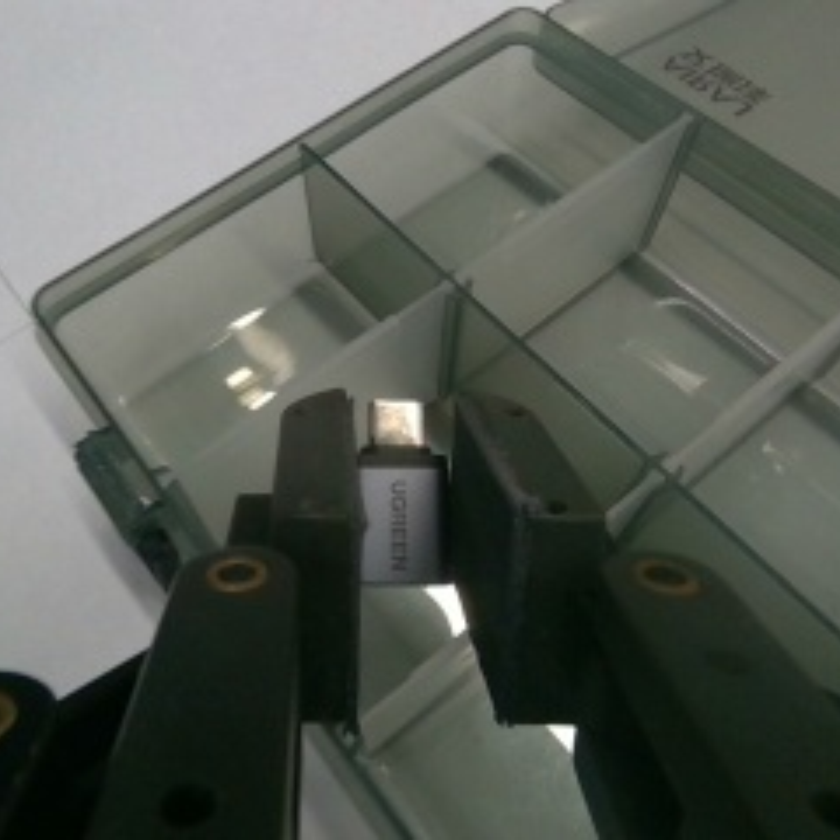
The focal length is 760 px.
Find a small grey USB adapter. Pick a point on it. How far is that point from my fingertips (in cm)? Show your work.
Where the fingertips would meet: at (391, 463), depth ≈ 11.2 cm
Small grey USB adapter: at (400, 474), depth ≈ 9.6 cm
Forward = object depth - fingertip depth = 9.6 - 11.2 = -1.6 cm
Right of the fingertips ≈ 0.0 cm
Down from the fingertips ≈ 0.0 cm
Straight-line distance = sqrt(forward^2 + right^2 + down^2) = sqrt((-1.6)^2 + 0.0^2 + 0.0^2) = 1.6 cm
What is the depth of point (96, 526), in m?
0.17
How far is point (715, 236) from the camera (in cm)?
18.6
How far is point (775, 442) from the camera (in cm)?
16.0
